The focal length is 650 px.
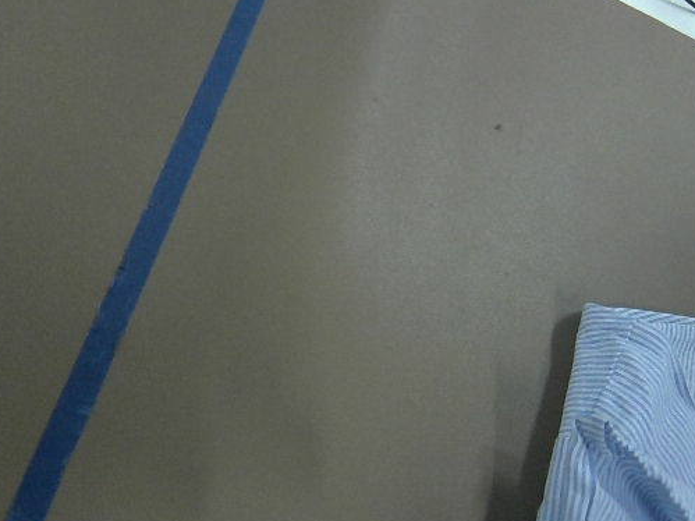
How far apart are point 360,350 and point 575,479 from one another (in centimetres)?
9.4

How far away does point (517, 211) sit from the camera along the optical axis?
282 mm

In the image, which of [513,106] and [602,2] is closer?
[513,106]

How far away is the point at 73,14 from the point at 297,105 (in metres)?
0.09

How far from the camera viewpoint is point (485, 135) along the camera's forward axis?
0.29 m

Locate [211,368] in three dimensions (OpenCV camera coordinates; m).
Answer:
(-0.046, 0.036, 0.216)

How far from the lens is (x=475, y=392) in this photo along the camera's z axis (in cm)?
24.5

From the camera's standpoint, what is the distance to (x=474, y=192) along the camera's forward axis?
0.912 feet

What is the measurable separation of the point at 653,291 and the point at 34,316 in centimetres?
25.2

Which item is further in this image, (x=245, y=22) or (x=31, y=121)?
(x=245, y=22)

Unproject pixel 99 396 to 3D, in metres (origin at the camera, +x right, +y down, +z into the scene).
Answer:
(-0.077, 0.042, 0.203)

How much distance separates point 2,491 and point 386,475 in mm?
119

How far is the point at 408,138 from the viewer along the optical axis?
0.909 feet

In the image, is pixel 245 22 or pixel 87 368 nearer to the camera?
pixel 87 368

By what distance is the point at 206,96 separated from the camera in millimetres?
253

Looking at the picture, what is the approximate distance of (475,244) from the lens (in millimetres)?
269

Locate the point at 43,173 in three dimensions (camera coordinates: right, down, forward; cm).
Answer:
(-10.3, -3.0, 22.3)

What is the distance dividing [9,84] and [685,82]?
12.87 inches

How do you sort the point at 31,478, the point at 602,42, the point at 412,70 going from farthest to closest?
1. the point at 602,42
2. the point at 412,70
3. the point at 31,478

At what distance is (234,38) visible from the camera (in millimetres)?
267

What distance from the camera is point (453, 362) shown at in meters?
0.25

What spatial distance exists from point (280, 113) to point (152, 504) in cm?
15.2

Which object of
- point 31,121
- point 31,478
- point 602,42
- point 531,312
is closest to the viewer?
point 31,478
